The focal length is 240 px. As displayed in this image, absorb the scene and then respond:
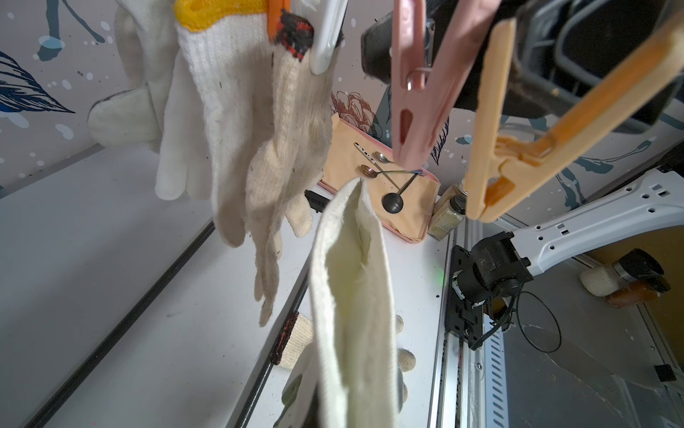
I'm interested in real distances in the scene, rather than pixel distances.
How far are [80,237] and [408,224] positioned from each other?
0.587m

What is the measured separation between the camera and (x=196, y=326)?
13.19 inches

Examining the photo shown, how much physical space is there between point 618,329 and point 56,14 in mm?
1250

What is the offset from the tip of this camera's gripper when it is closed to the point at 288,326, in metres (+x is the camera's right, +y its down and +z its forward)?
(-0.076, 0.110, 0.256)

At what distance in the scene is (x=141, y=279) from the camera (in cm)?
34.9

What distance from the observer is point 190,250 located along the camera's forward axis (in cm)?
39.2

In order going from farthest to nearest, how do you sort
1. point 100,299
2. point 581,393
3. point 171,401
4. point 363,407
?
point 581,393 > point 100,299 > point 171,401 > point 363,407

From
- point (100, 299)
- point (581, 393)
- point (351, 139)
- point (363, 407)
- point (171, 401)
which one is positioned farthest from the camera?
point (351, 139)

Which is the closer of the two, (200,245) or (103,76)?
(200,245)

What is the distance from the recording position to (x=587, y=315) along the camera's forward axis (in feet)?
1.862

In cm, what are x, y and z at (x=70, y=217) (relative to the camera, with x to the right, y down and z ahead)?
(-41.8, 1.3, 37.1)

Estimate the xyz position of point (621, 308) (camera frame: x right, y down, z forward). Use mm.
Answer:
(722, 239, 615)

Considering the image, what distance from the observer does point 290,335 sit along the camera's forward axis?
1.119 ft

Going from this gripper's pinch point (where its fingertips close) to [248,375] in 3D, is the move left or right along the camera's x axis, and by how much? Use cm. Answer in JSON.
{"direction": "left", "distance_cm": 12.3}

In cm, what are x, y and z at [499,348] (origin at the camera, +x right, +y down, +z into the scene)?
(29.8, 24.5, 45.1)

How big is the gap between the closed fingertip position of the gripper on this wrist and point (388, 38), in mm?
127

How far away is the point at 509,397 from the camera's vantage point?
0.403 meters

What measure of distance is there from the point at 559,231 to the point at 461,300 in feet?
0.663

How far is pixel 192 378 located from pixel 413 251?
0.430 m

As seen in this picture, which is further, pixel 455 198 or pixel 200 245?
pixel 455 198

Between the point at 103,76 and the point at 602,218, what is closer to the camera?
the point at 602,218

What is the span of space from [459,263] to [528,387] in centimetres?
22.6

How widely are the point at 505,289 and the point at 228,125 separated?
1.510ft

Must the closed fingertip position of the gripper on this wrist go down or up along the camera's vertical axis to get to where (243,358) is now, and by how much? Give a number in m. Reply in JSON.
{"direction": "down", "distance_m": 0.141}

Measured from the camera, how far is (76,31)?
40.1 cm

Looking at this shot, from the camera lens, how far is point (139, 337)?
310 millimetres

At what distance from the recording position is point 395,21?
10.2cm
